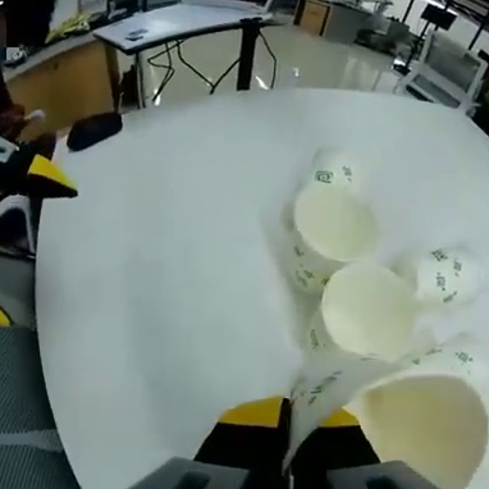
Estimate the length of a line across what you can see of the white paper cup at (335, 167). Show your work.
Real size ≈ 4.8 cm
Edge pixels: (312, 163), (357, 171)
Size in pixels = √((357 - 312)² + (171 - 163)²) = 46 px
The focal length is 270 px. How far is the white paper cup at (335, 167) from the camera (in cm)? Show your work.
Depth = focal length · real size / size in pixels = 270 · 4.8 / 46 = 28.2 cm
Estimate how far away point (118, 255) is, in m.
0.241
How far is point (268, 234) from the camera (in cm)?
28.6
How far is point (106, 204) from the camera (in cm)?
26.7
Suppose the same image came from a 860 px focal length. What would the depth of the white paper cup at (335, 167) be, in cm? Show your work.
Depth = focal length · real size / size in pixels = 860 · 4.8 / 46 = 89.7 cm
